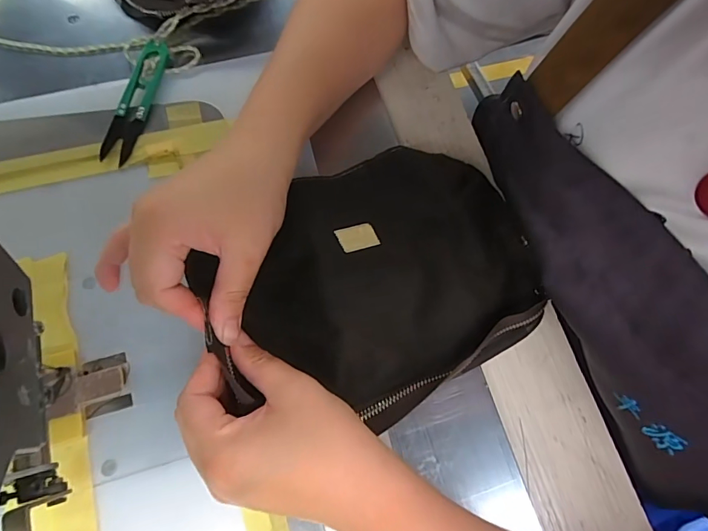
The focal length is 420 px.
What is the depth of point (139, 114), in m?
0.31
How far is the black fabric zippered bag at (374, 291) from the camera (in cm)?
27.1
